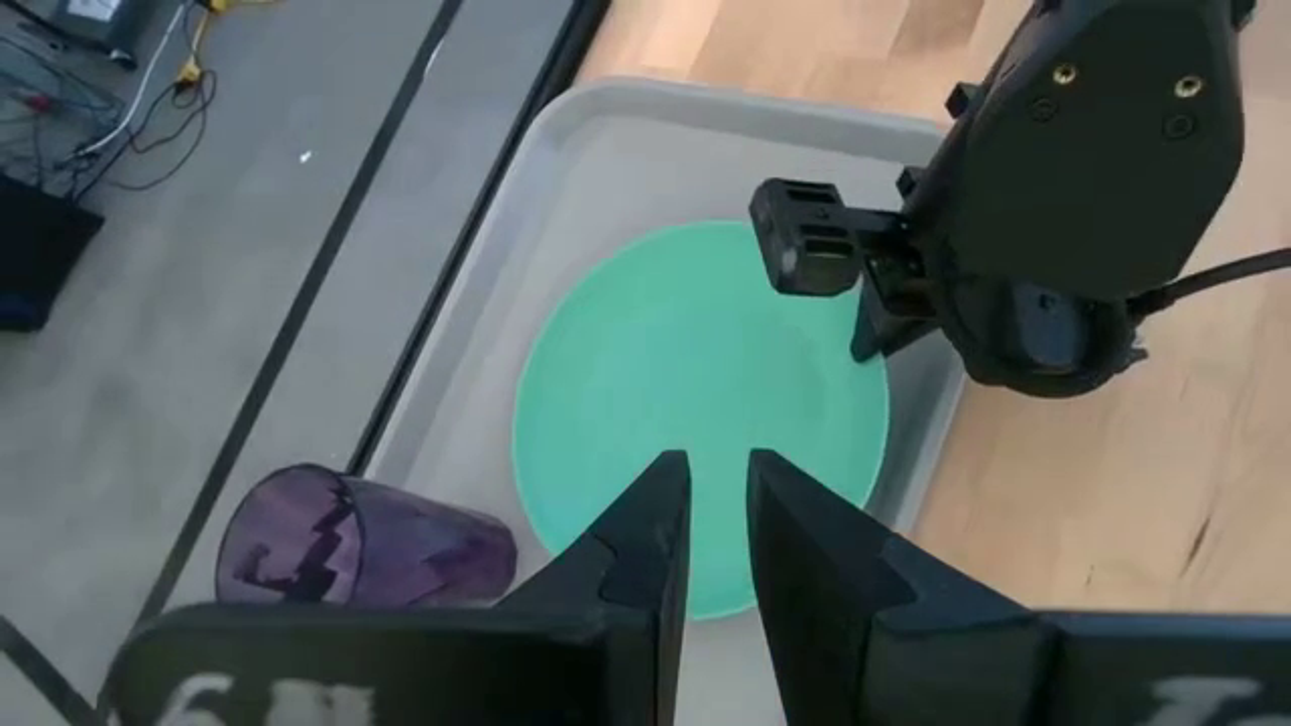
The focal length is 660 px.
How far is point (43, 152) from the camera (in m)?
2.304
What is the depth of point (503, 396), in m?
0.485
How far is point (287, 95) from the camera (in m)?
2.117
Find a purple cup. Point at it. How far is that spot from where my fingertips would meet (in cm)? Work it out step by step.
Where the fingertips would meet: at (711, 483), depth ≈ 11.0 cm
Purple cup: at (337, 541), depth ≈ 34.5 cm
Forward = object depth - fingertip depth = 34.5 - 11.0 = 23.5 cm
Right of the fingertips ≈ -17.6 cm
Down from the fingertips ≈ 7.2 cm
Total distance = √(forward² + right² + down²) = √(23.5² + (-17.6)² + 7.2²) = 30.2 cm
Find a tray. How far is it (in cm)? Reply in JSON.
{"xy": [648, 154], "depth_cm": 49.8}
